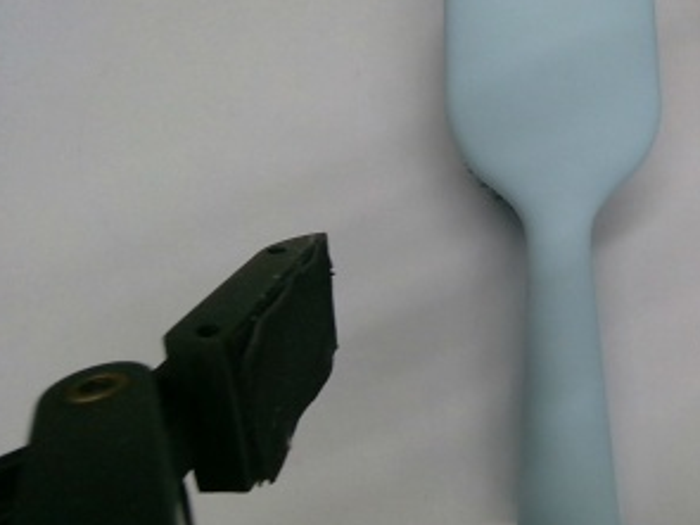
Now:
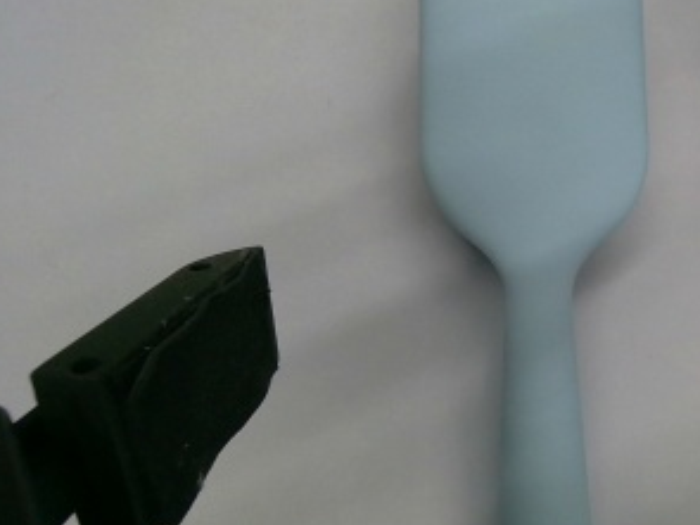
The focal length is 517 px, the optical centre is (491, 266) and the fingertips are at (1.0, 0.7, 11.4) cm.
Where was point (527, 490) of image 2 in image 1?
[550, 423]
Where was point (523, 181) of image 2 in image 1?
[541, 127]
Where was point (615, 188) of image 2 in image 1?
[630, 135]
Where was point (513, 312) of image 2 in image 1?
[534, 250]
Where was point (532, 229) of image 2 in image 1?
[550, 172]
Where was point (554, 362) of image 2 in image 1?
[572, 289]
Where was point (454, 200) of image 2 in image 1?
[476, 145]
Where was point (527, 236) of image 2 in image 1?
[545, 178]
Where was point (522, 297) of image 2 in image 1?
[542, 235]
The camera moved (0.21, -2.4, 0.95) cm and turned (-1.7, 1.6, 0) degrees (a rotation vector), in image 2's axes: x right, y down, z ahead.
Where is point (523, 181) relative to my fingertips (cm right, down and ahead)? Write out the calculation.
In image 1: (541, 127)
Lens distortion: small
Corrected for the turn = (541, 127) rotated by (1.7, -1.6, 0) degrees = (527, 111)
Disparity in y = 111 - 181 = -70 px
Pixels from centre = 111 - 266 = -155 px
Depth = (focal length · move down - pixels from centre · move ahead) / disparity = (517 · (-2.4) - (-155) · 0.95) / (-70) = (-1240.8 - (-147.25)) / (-70) = -1093.55 / (-70) = 15.6 cm
Right of the camera = (x - centre x) · depth / focal length = (523 - 491) · 15.6 / 517 = 1.0 cm
Down from the camera = (y - centre y) · depth / focal length = (181 - 266) · 15.6 / 517 = -2.6 cm
Offset = (right, down, depth) - fingertips = (1.0, -2.6, 15.6) - (1.0, 0.7, 11.4) = (0.0, -3.3, 4.2) cm
Would the fingertips close on that exact spot? no
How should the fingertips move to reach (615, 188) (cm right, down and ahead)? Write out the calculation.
In image 1: (630, 135)
Lens distortion: small
Corrected for the turn = (630, 135) rotated by (1.7, -1.6, 0) degrees = (616, 120)
Disparity in y = 120 - 188 = -68 px
Pixels from centre = 120 - 266 = -146 px
Depth = (focal length · move down - pixels from centre · move ahead) / disparity = (517 · (-2.4) - (-146) · 0.95) / (-68) = (-1240.8 - (-138.7)) / (-68) = -1102.1 / (-68) = 16.2 cm
Right of the camera = (x - centre x) · depth / focal length = (615 - 491) · 16.2 / 517 = 3.9 cm
Down from the camera = (y - centre y) · depth / focal length = (188 - 266) · 16.2 / 517 = -2.4 cm
Offset = (right, down, depth) - fingertips = (3.9, -2.4, 16.2) - (1.0, 0.7, 11.4) = (2.9, -3.1, 4.8) cm
Would the fingertips close on that exact spot? no
